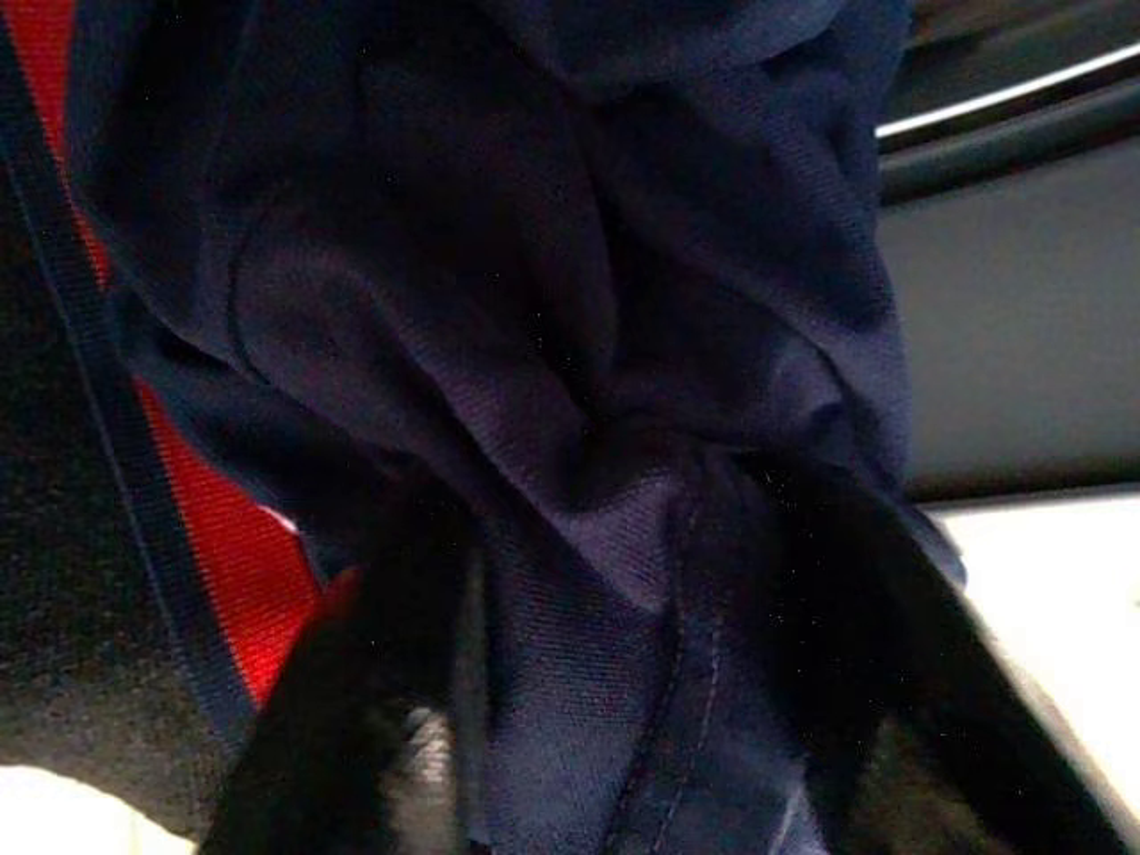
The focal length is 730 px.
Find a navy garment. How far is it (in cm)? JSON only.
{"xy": [540, 253], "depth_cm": 8.7}
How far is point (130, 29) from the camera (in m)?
0.088
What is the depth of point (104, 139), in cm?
9.4
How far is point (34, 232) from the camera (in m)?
0.112
